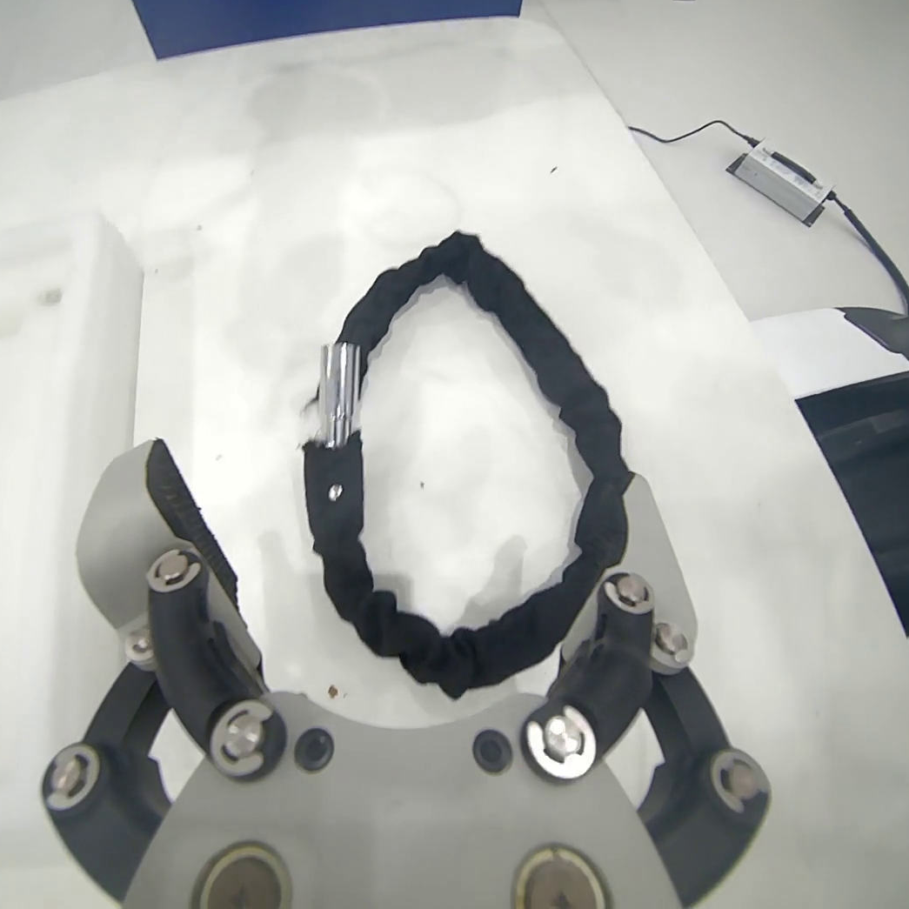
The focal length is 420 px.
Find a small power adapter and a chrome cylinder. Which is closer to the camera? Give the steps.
Small power adapter: at (767, 170), depth ≈ 109.8 cm
Chrome cylinder: at (338, 391), depth ≈ 20.1 cm
Compare the depths: 20.1 < 109.8
Answer: chrome cylinder
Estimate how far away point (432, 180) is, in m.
0.30
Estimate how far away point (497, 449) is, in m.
0.23
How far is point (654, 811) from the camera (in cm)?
6.4
